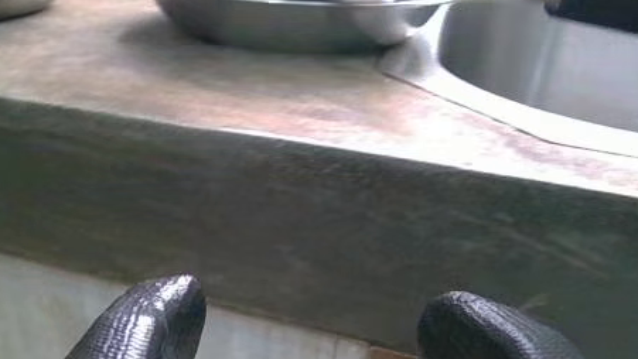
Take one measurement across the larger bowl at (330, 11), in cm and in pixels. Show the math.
Physical size ≈ 14.4 cm
Edge pixels: (159, 4), (430, 16)
Apparent size = √((430 − 159)² + (16 − 4)²) = 271 px
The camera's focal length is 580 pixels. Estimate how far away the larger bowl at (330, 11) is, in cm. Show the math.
Depth = focal length × physical size ÷ apparent size = 580 × 14.4 ÷ 271 = 30.8 cm
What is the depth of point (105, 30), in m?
0.329
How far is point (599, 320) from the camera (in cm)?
19.0
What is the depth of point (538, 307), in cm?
19.5
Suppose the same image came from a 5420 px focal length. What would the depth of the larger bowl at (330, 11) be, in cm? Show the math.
Depth = focal length × physical size ÷ apparent size = 5420 × 14.4 ÷ 271 = 288.0 cm
